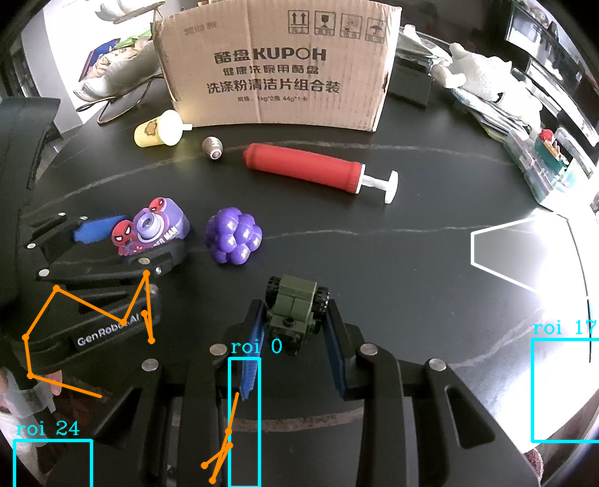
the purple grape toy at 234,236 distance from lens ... 5.6 in
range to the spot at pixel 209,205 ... 7.2 in
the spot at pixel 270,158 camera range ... 7.1 in
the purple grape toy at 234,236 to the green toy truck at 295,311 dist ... 2.7 in
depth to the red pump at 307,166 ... 6.9 in
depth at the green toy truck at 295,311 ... 3.9 in
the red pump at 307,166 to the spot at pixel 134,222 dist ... 5.7 in
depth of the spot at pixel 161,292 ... 5.8 in
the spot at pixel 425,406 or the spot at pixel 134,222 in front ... the spot at pixel 425,406
